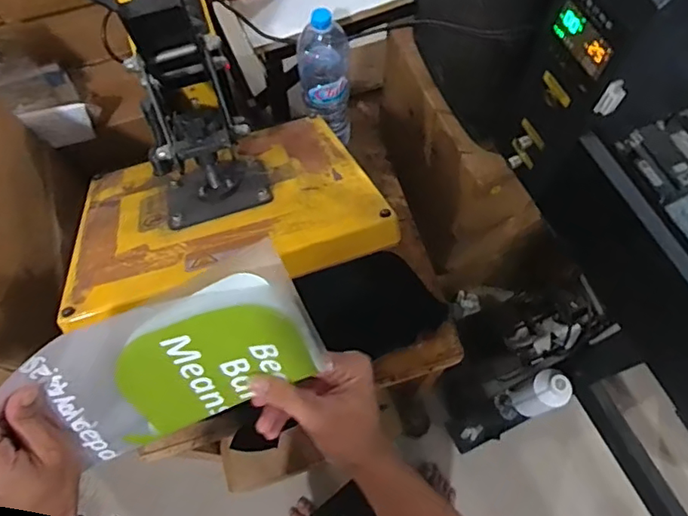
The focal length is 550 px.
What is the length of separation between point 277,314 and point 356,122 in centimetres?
77.4

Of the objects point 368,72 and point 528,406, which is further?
point 368,72

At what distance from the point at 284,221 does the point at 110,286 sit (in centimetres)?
20.7

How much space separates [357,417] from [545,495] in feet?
3.865

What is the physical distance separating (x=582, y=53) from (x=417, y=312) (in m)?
0.481

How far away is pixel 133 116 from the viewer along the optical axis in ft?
3.431

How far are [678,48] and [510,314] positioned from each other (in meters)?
0.828

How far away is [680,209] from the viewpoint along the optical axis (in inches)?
31.92

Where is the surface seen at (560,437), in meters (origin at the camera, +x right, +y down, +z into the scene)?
(0.562, 0.467, 1.430)

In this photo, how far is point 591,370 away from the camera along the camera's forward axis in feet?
3.916

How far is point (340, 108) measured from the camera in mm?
993

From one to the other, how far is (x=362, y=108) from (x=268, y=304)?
2.692 ft

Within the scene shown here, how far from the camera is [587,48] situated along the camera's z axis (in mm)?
585

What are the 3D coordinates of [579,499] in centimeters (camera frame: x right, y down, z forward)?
(60.1, 61.6, 140.3)

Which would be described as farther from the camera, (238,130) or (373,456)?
(238,130)

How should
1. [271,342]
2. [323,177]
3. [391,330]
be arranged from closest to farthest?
1. [271,342]
2. [323,177]
3. [391,330]

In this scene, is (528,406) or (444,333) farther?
(528,406)

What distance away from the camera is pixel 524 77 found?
72.0 cm

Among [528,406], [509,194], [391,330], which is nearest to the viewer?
[391,330]

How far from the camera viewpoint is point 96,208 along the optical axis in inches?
31.02

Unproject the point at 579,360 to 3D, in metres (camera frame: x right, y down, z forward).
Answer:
(0.520, 0.227, 1.213)

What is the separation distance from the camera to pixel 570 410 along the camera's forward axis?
1.431m

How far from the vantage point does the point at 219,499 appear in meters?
1.616
